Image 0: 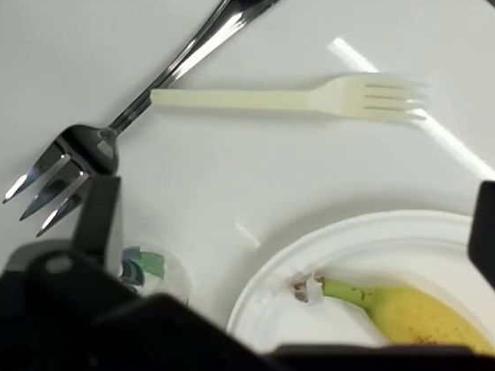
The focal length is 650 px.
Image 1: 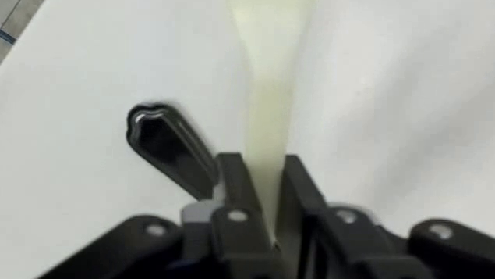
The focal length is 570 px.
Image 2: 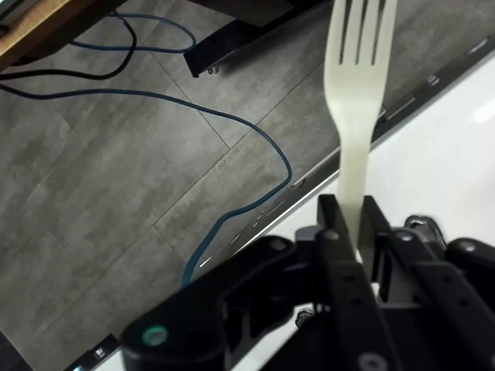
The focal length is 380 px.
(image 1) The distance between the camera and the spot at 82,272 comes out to 104mm.
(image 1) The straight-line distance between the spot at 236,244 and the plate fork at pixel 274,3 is 85mm.
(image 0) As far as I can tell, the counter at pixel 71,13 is 366mm from the camera.
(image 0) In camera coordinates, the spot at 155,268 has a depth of 399mm.
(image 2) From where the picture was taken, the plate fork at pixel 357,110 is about 165mm away.
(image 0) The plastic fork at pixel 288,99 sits 372mm from the camera.
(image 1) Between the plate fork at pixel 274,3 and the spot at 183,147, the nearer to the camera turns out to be the plate fork at pixel 274,3.
